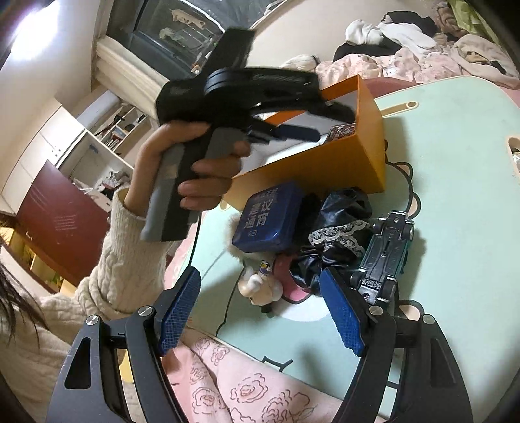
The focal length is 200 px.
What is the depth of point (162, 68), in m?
1.417
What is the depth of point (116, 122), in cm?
186.3
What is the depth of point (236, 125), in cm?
14.8
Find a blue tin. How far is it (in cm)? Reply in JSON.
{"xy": [266, 218], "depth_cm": 17.3}
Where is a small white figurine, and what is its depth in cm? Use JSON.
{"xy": [260, 286], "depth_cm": 15.9}
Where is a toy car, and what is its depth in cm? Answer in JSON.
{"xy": [387, 251], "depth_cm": 10.0}
